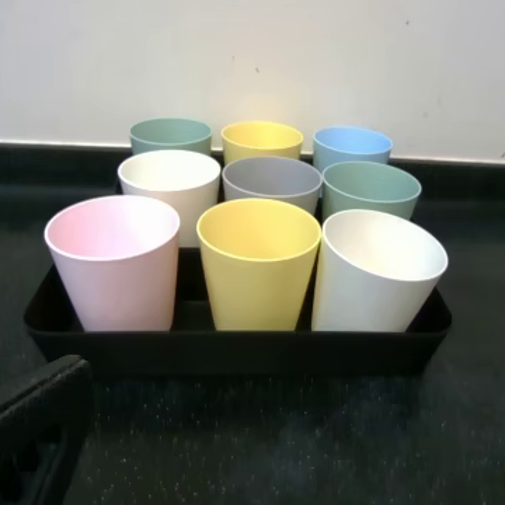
Suppose the picture is mirrored left-to-right. Is the pink cup located at (112,236) then to the left or right of the slightly white cup located at (383,257)?
Answer: right
Along the camera's left-right direction, which way would the slightly white cup located at (383,257) have to move to get farther from the yellow cup located at (258,233): left or right?
Answer: right
If a gripper meant to grasp the leftmost of the pink cup located at (112,236) or the yellow cup located at (258,233) in the image slipped onto the other one, which did it end up grasping?
Answer: the yellow cup
